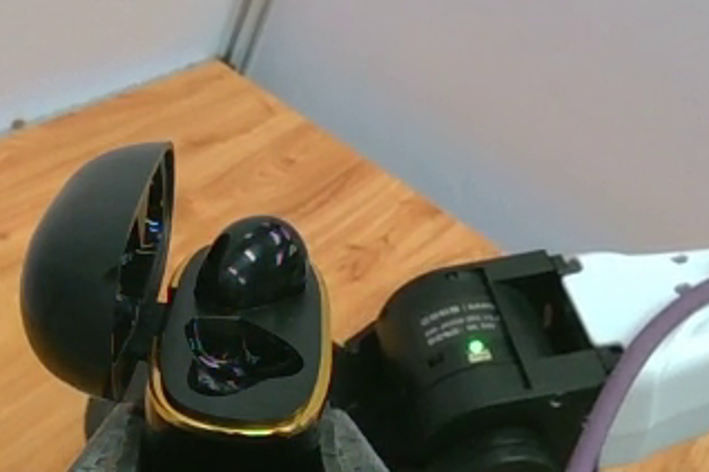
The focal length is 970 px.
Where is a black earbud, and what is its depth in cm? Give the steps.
Pixel: (255, 268)
Edge pixels: (196, 277), (304, 249)
Span in pixels = √((304 - 196)² + (277 - 249)²) = 112 px
Actual span ≈ 1.4 cm
Distance = focal length · actual span / span in pixels = 970 · 1.4 / 112 = 12.1 cm
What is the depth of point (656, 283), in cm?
32.7
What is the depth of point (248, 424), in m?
0.111
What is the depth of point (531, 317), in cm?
32.6
